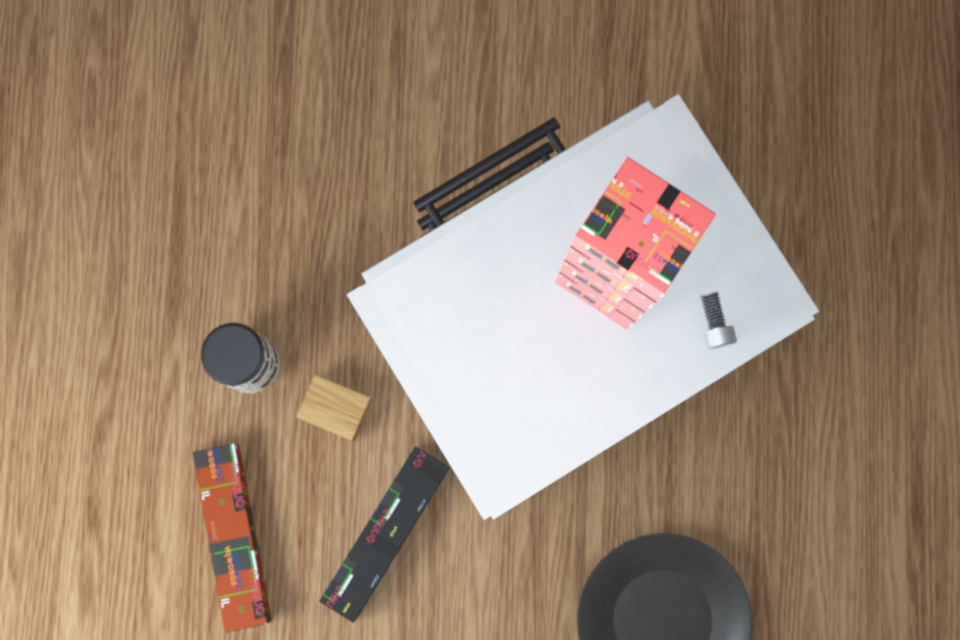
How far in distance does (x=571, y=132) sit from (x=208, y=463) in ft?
1.807

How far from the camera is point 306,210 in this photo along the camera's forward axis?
1.576 m

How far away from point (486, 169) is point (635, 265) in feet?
0.993

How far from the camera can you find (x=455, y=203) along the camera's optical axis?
126.4cm

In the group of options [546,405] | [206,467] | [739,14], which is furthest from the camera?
[739,14]

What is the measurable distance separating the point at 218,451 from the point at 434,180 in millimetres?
388

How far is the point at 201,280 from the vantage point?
1566 millimetres

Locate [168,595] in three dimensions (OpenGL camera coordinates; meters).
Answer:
(-0.342, -0.303, -1.525)

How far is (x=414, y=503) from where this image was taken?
149.9 centimetres

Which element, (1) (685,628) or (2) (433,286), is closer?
(2) (433,286)

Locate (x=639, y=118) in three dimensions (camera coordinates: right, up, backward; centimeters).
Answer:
(13.3, 16.8, -115.8)

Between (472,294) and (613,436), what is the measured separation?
0.161 metres

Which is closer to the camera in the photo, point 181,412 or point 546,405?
point 546,405

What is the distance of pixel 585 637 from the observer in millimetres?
1506

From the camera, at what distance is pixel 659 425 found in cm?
155.1

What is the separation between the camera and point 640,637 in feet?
4.984

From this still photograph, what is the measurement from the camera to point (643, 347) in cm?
112.1

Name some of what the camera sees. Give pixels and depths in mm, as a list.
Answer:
- can (239, 358): 1433 mm
- block (334, 407): 1516 mm
